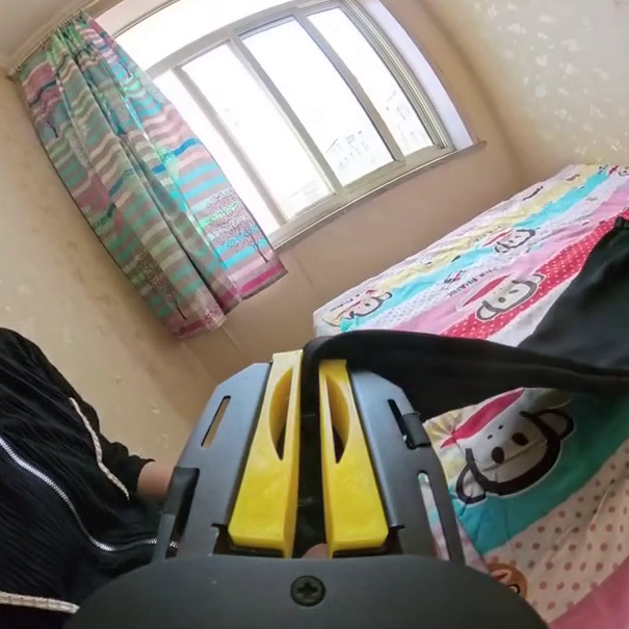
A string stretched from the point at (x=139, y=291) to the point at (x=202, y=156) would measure 69.9 cm.
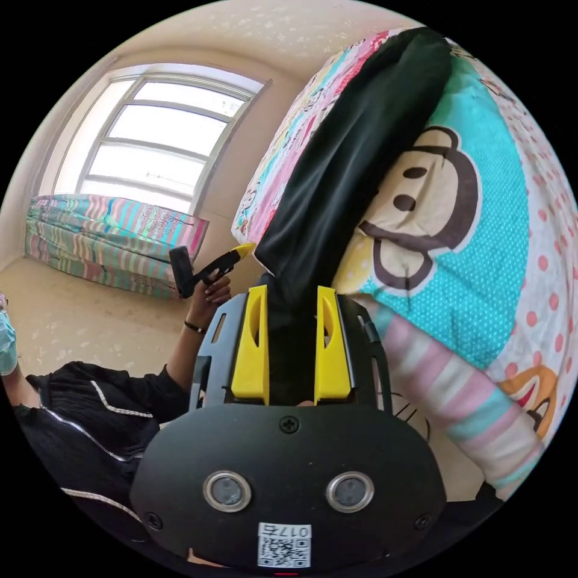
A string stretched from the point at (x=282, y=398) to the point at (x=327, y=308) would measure 22.4 cm.
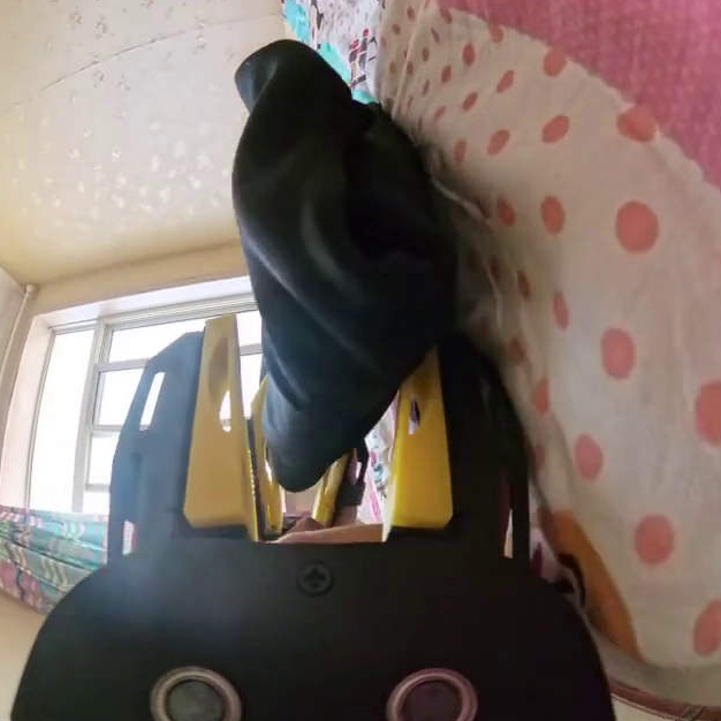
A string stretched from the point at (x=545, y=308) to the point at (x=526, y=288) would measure 0.8 cm.
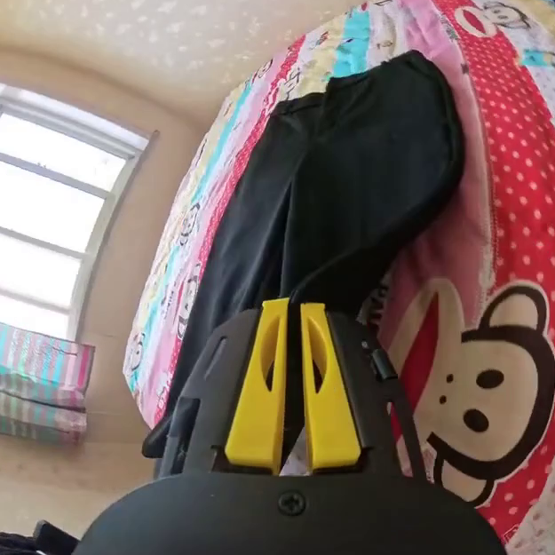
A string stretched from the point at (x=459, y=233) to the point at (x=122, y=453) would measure 187.4 cm.
